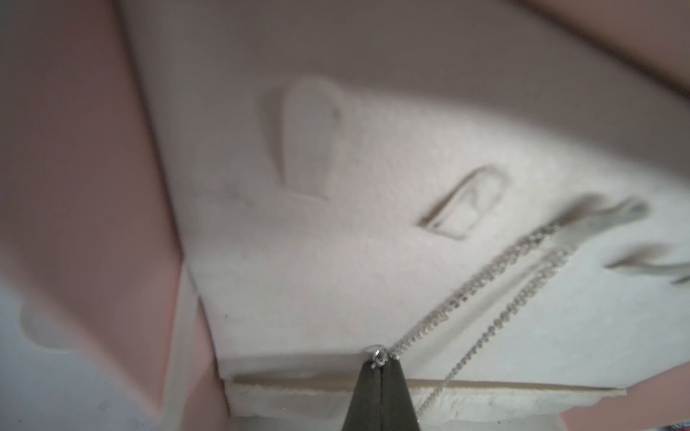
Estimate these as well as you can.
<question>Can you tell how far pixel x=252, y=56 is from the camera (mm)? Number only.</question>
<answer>41</answer>
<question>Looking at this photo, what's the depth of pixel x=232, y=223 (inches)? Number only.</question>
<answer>2.3</answer>
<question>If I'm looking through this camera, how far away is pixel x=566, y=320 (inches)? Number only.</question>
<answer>3.7</answer>
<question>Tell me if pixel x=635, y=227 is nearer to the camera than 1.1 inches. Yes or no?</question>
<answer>No.</answer>
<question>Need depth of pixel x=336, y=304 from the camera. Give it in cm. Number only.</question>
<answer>7.8</answer>
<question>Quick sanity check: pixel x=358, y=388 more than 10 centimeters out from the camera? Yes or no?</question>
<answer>No.</answer>
